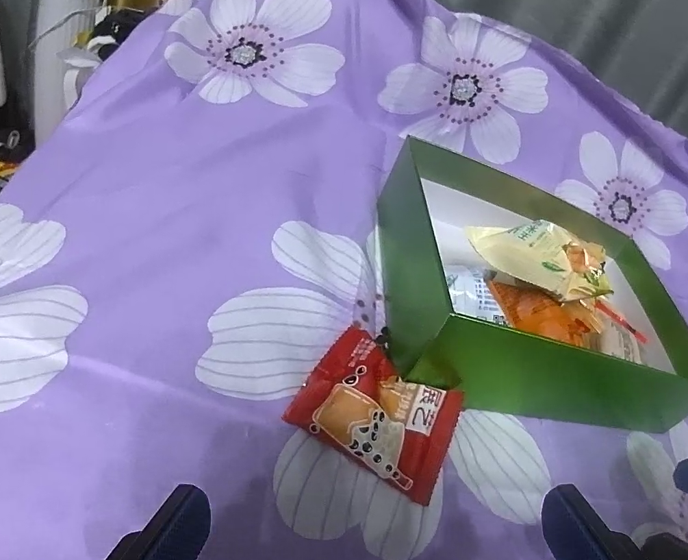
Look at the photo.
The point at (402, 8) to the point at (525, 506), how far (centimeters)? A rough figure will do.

It comes to 56 cm.

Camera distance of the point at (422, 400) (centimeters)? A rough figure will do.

Close to 20 cm.

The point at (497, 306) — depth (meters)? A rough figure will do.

0.23 m, roughly.

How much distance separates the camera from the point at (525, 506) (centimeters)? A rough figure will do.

I'd estimate 19 cm.

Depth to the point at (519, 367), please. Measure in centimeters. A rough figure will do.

It's 20 cm away.

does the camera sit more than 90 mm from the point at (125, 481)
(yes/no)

Yes.

